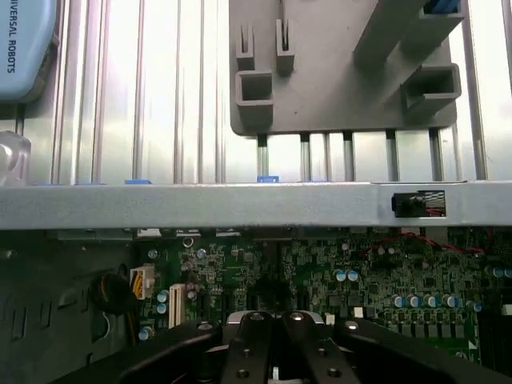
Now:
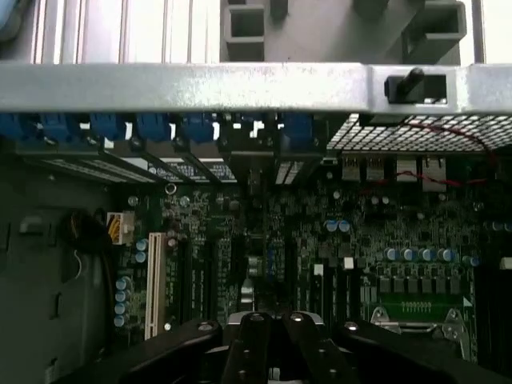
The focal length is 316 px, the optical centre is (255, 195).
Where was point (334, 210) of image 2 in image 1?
[343, 260]
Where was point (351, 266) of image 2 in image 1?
[361, 316]
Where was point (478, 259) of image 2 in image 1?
[480, 305]
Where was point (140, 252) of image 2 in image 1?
[161, 304]
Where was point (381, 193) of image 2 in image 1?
[387, 245]
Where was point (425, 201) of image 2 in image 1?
[428, 249]
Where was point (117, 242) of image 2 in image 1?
[140, 297]
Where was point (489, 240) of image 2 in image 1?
[490, 285]
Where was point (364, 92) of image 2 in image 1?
[374, 207]
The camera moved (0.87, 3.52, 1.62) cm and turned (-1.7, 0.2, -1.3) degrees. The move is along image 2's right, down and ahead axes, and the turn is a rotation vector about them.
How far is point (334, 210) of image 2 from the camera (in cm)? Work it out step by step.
Same point in image 1: (343, 260)
Lens distortion: small
Corrected for the turn = (343, 260) rotated by (1.7, -0.2, 1.3) degrees = (340, 252)
Parallax in y = 252 - 210 = 42 px
Pixels from centre = 252 - 195 = 57 px
Depth = (focal length * move down - pixels from centre * move ahead) / parallax = (316 * 3.52 - 57 * 1.62) / 42 = (1112.32 - 92.34) / 42 = 1019.98 / 42 = 24.3 cm
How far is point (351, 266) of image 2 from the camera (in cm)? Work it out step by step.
Same point in image 1: (361, 316)
Lens distortion: small
Corrected for the turn = (361, 316) rotated by (1.7, -0.2, 1.3) degrees = (356, 308)
Parallax in y = 308 - 266 = 42 px
Pixels from centre = 308 - 195 = 113 px
Depth = (focal length * move down - pixels from centre * move ahead) / parallax = (316 * 3.52 - 113 * 1.62) / 42 = (1112.32 - 183.06) / 42 = 929.26 / 42 = 22.1 cm
